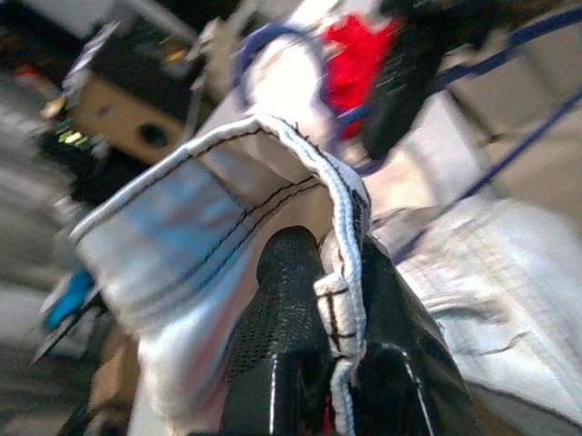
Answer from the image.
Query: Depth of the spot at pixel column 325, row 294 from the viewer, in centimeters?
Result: Depth: 6.0 cm.
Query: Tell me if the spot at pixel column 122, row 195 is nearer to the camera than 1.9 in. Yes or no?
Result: no
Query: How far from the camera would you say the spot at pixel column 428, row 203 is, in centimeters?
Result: Maybe 31.8 cm.
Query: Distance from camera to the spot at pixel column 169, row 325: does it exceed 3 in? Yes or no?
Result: yes
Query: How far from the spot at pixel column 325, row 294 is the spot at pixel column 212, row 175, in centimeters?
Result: Somewhere around 4.6 cm.
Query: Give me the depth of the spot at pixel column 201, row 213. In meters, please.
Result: Looks like 0.093 m.
